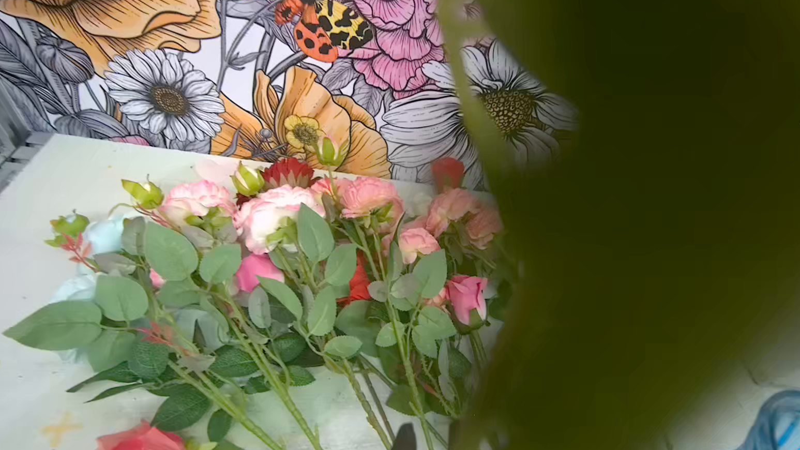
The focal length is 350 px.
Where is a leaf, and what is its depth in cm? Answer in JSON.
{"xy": [62, 326], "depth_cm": 26.2}
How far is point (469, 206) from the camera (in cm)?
42.6
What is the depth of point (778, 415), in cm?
19.8
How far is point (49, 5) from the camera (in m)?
0.359
